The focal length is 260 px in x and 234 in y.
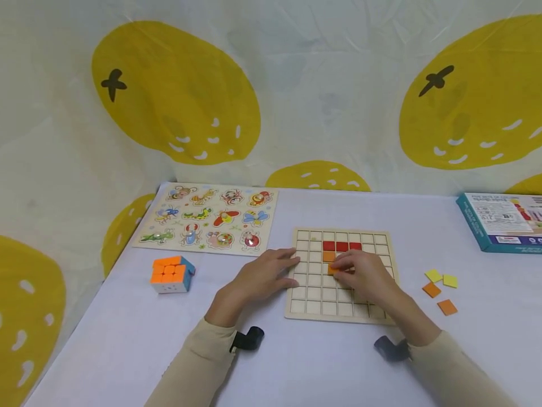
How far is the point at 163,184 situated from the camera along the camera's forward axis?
30.03 inches

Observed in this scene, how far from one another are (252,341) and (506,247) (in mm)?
551

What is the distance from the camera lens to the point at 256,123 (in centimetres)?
56.7

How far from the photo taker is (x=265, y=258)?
1.653ft

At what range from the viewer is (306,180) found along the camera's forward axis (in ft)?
2.237

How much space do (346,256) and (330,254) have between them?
0.087 metres

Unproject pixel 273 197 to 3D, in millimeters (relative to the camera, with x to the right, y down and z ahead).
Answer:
(8, -17, 694)

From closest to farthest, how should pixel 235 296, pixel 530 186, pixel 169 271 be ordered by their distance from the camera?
pixel 235 296, pixel 169 271, pixel 530 186

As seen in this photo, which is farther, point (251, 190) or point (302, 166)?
point (251, 190)

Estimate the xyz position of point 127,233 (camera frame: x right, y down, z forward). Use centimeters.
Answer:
(-33.1, 7.8, 65.4)

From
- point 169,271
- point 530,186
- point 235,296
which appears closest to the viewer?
point 235,296

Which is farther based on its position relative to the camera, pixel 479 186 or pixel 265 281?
pixel 479 186

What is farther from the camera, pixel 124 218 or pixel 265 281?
pixel 124 218

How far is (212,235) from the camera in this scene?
2.039ft

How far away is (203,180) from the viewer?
74.5 centimetres

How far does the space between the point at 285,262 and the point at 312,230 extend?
0.131 metres

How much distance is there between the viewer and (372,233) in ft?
1.928

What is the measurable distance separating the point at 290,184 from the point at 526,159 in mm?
542

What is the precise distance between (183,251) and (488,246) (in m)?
0.663

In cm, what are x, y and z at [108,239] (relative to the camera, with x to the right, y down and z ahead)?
(-33.8, 8.5, 59.6)

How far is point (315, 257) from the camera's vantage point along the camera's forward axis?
22.07 inches

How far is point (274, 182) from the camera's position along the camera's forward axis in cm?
71.0

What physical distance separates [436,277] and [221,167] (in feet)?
1.855
